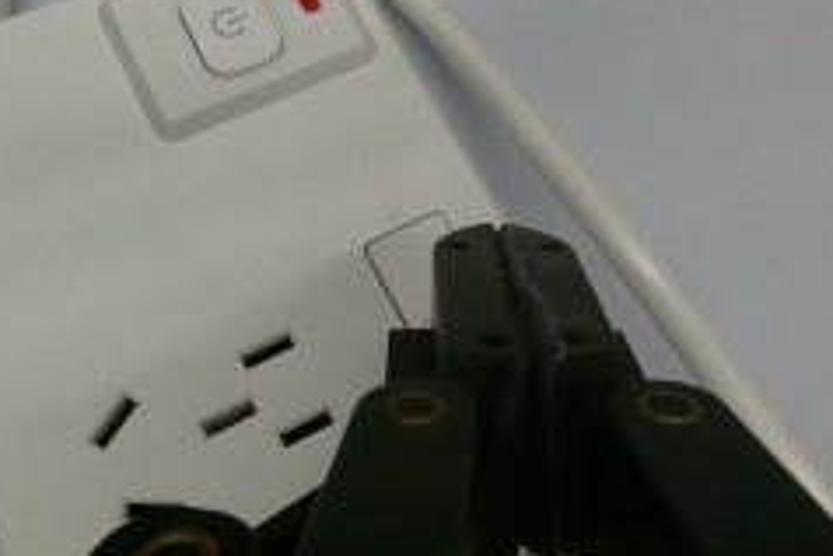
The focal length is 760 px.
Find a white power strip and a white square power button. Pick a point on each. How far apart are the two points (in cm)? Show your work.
White power strip: pixel (169, 173), depth ≈ 11.8 cm
White square power button: pixel (225, 15), depth ≈ 12.5 cm
Gap across the image ≈ 2.8 cm
Depth gap = 12.5 - 11.8 = 0.7 cm
Total distance = √(gap across the image² + depth gap²) = √(2.8² + 0.7²) = 2.9 cm
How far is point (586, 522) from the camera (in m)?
0.08
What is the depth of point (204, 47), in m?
0.12
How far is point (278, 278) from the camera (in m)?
0.12
